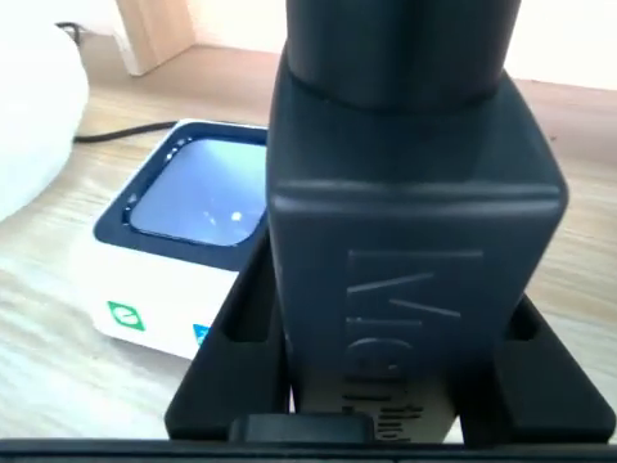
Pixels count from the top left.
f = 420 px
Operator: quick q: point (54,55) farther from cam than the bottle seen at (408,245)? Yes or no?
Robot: Yes.
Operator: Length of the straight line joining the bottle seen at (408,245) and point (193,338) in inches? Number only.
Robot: 6.1
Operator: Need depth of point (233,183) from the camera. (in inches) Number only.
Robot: 8.4
